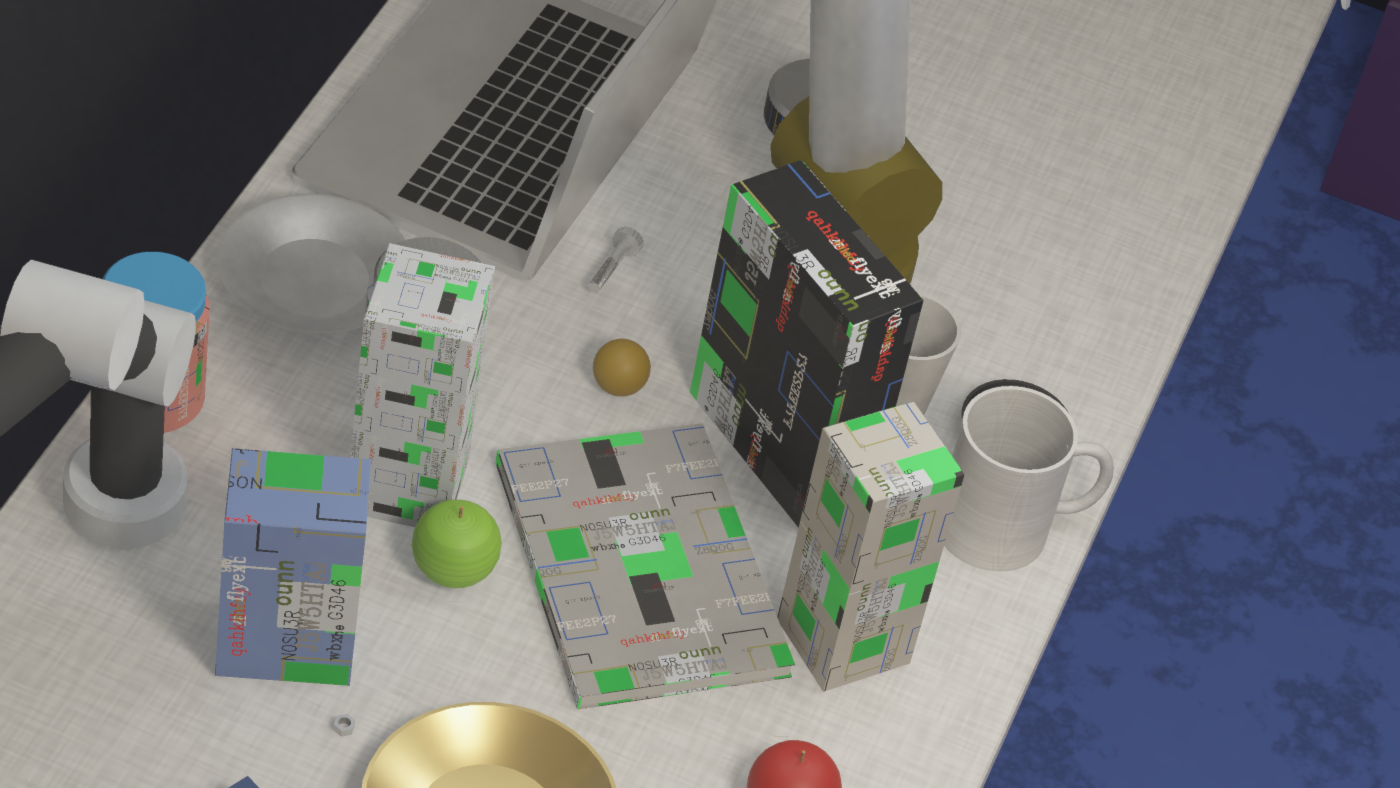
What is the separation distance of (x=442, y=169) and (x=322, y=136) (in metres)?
0.097

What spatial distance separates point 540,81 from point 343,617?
2.062ft

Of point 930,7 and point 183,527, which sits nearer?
point 183,527

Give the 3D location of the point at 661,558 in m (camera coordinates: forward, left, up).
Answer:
(2.522, 0.027, -0.116)

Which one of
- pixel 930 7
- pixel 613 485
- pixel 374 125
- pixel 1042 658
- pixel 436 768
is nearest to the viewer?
pixel 436 768

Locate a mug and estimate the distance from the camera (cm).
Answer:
(1015, 477), 250.3 cm

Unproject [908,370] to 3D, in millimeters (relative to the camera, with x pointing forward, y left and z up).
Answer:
(2603, -152, 17)

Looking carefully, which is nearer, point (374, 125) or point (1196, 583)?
point (374, 125)

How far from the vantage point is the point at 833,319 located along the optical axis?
2.438m

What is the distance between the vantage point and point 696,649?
2.471 m

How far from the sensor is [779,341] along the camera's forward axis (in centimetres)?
251.2

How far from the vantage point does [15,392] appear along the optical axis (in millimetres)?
2184

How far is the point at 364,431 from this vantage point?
2466 millimetres

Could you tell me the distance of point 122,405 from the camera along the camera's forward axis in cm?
239.6

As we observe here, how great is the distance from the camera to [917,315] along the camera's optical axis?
96.68 inches

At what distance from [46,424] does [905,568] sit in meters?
1.143

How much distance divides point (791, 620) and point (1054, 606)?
0.661 ft

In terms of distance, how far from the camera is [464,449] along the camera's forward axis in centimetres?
251.8
